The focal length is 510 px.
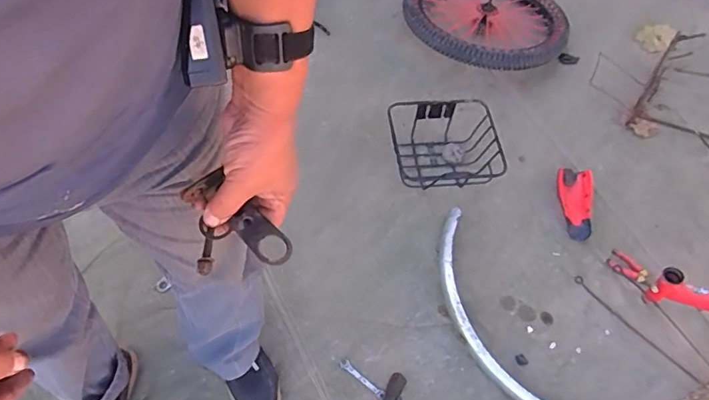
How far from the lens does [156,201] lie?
56.2 cm

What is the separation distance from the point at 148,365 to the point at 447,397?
2.074ft

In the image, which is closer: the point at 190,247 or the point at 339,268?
the point at 190,247

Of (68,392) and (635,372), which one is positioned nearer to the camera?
(68,392)

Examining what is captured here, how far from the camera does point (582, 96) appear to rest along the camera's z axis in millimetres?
1517

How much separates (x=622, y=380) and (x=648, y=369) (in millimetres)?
66

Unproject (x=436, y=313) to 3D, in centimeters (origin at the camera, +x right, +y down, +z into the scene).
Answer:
(18.2, 25.8, 116.4)

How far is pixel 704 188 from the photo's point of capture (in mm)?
1357

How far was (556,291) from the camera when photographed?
1.19m

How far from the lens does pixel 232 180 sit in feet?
1.44

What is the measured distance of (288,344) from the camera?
110.1cm

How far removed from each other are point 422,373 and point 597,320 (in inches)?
16.14

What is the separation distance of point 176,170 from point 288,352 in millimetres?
676

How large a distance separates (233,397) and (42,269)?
56.7cm

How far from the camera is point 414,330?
1.14 metres

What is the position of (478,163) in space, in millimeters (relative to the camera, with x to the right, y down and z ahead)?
(316, -93, 1357)

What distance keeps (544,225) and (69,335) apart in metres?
1.05

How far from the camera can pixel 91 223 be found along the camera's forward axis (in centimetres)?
116.1

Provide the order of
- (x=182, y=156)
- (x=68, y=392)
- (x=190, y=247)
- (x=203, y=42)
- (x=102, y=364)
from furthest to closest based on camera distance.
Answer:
1. (x=102, y=364)
2. (x=68, y=392)
3. (x=190, y=247)
4. (x=182, y=156)
5. (x=203, y=42)

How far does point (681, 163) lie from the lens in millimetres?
1396

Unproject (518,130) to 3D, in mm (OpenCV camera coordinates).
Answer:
(444, -188, 1461)

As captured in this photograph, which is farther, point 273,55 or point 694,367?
point 694,367

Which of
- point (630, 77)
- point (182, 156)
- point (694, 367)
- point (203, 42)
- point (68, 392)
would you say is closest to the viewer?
point (203, 42)
